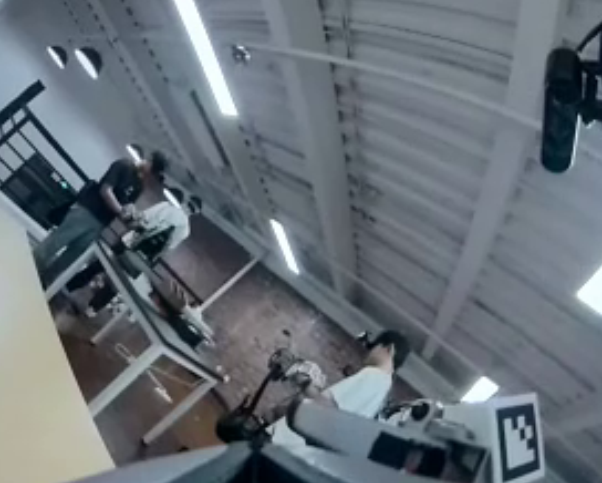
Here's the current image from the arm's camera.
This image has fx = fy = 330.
Prompt: depth from camera for point 341,74
Report lengths in cm.
Response: 245

Prompt: Measure point 417,366 to point 268,74, straight line. Report lengths in cm.
Response: 395

Prompt: What's the range from the camera to point 160,426 (cm)?
Response: 193

Prompt: Compute the depth of point 496,295 in camera coordinates. Report lengths in cm.
Response: 286

Prompt: Estimate depth: point 417,366. Report lengths in cm.
Response: 424

